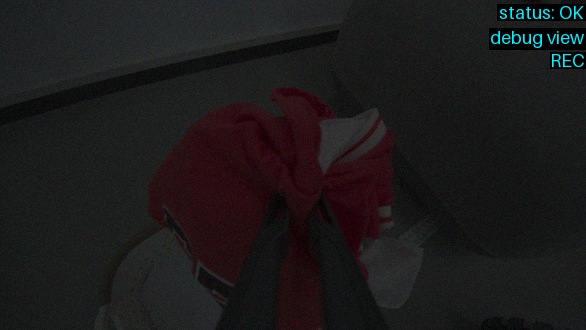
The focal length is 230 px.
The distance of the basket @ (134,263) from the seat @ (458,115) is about 20in.
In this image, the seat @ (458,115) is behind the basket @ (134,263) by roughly 2in.
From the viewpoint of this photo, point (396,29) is 15in away.
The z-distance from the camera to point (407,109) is 16in.
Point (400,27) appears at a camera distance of 15in.
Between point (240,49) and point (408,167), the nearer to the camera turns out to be point (408,167).
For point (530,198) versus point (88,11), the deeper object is point (88,11).
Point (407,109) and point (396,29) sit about 5in from each other.
